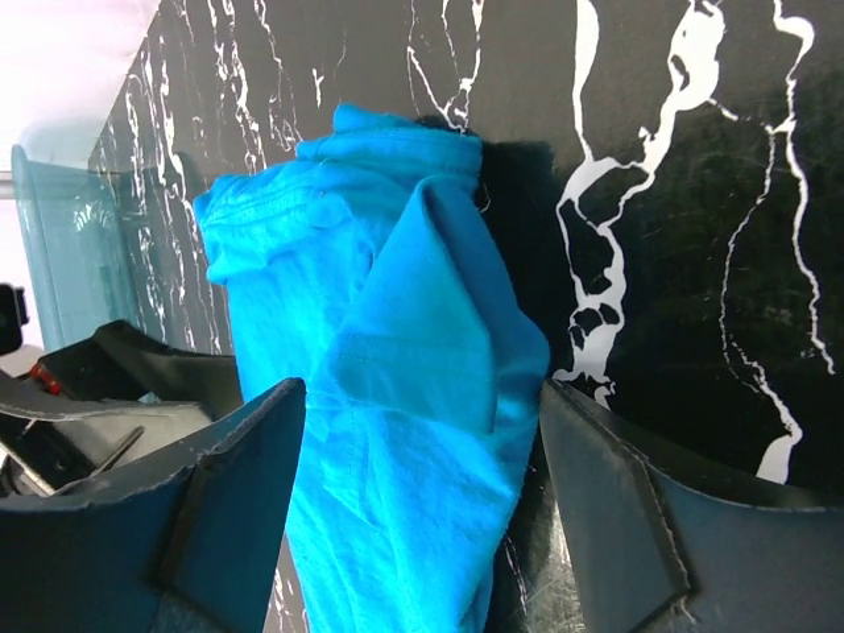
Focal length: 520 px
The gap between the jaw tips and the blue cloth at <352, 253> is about 54mm.
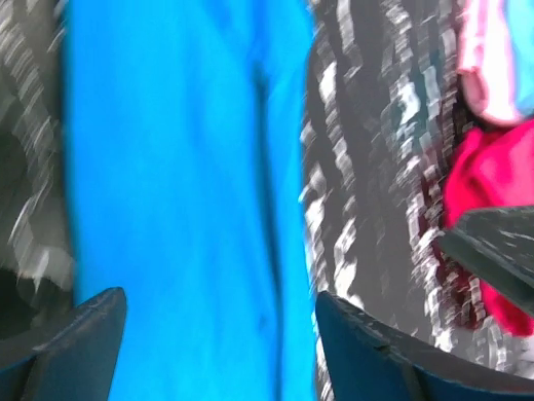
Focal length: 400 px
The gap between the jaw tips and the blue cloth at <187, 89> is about 131mm.
